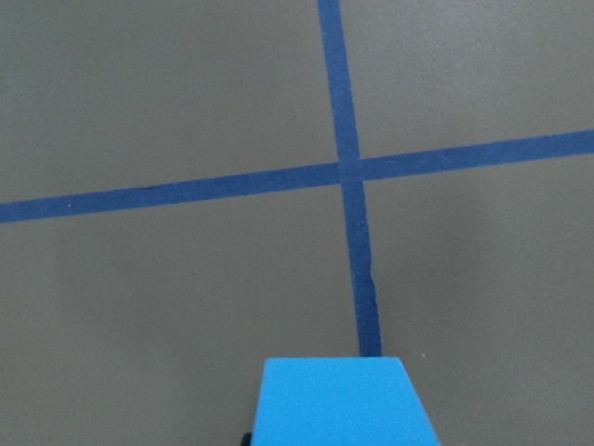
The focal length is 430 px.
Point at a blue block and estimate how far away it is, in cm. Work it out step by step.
Location: (318, 401)
Opposite edges: (259, 401), (419, 401)
Apparent size = 419 − 259 = 160 px
Actual size ≈ 4.5 cm
Distance = focal length × actual size ÷ apparent size = 430 × 4.5 ÷ 160 = 12.1 cm
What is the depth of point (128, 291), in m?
0.202
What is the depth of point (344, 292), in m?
0.191
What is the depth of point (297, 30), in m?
0.198
